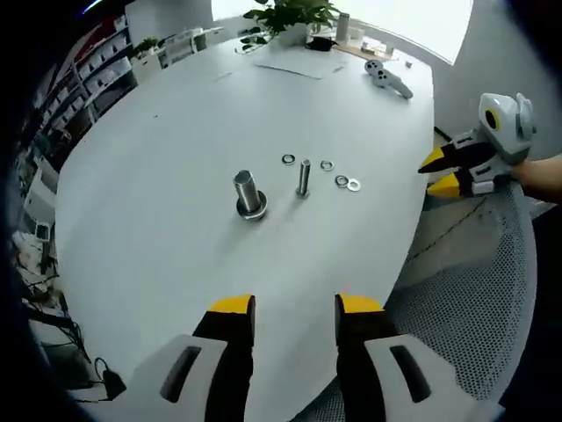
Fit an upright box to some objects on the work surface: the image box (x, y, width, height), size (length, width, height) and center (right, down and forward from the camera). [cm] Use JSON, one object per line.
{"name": "large silver bolt", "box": [234, 170, 33, 51], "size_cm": [3.5, 2.5, 6.7], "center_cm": [-3.3, -1.2, 19.6]}
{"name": "large silver bolt", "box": [296, 159, 15, 40], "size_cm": [1.4, 0.9, 6.1], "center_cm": [2.6, -3.3, 20.8]}

